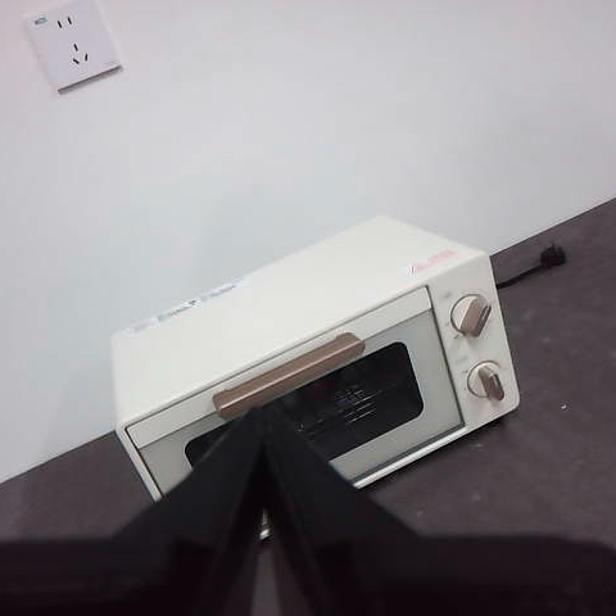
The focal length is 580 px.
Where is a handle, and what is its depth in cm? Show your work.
Position in the image: (276, 381)
Endpoints: (217, 409), (362, 340)
Apparent size = √((362 - 217)² + (409 - 340)²) = 161 px
Real size ≈ 13.2 cm
Distance from the camera = focal length · real size / apparent size = 580 · 13.2 / 161 = 47.6 cm
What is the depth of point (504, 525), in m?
0.512
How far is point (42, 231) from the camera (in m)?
0.803
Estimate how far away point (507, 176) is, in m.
0.953
